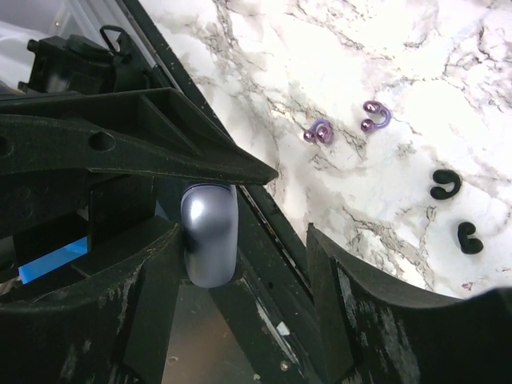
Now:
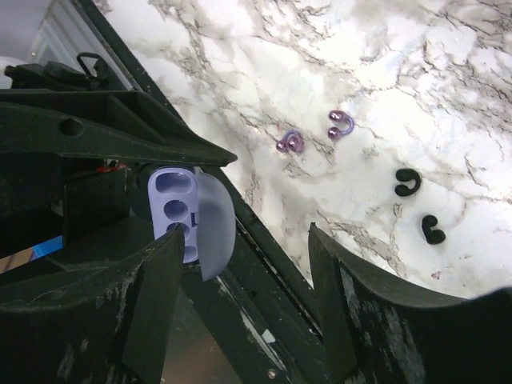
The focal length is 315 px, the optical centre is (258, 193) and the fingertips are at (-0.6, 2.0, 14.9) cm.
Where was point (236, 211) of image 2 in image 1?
[256, 200]
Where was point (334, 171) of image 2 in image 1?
[365, 166]
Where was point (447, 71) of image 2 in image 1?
[505, 63]
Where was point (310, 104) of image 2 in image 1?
[344, 92]
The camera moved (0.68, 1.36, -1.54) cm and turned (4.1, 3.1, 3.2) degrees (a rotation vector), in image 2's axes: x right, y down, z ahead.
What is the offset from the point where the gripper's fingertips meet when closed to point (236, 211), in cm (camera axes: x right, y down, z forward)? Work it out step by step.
In image 1: (256, 200)
Lens distortion: small
Corrected for the turn = (256, 200) rotated by (-4.1, -3.1, -3.2) degrees = (240, 223)
Shift in y = 223 − 211 = 12 px
Pixels from centre = 223 − 193 = 30 px
Depth = (focal length × move down − pixels from centre × move ahead) / shift = (315 × 1.36 − 30 × (-1.54)) / 12 = (428.4 − (-46.2)) / 12 = 474.6 / 12 = 39.6 cm
Right of the camera = (x − centre x) × depth / focal length = (236 − 258) × 39.6 / 315 = -2.8 cm
Down from the camera = (y − centre y) × depth / focal length = (211 − 193) × 39.6 / 315 = 2.3 cm
Offset = (right, down, depth) − fingertips = (-2.8, 2.3, 39.6) − (-0.6, 2.0, 14.9) = (-2.2, 0.3, 24.7) cm
Would closing now pinch that exact spot? no
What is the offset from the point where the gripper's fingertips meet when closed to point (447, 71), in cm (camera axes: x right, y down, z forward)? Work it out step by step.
In image 1: (505, 63)
Lens distortion: small
Corrected for the turn = (505, 63) rotated by (-4.1, -3.1, -3.2) degrees = (466, 81)
Shift in x = 466 − 447 = 19 px
Pixels from centre = 466 − 258 = 208 px
Depth = (focal length × move right − pixels from centre × move ahead) / shift = (315 × 0.68 − 208 × (-1.54)) / 19 = (214.2 − (-320.32)) / 19 = 534.52 / 19 = 28.1 cm
Right of the camera ≈ 17.1 cm
Down from the camera ≈ -11.1 cm
Offset = (right, down, depth) − fingertips = (17.1, -11.1, 28.1) − (-0.6, 2.0, 14.9) = (17.7, -13.1, 13.2) cm
Would closing now pinch that exact spot? no
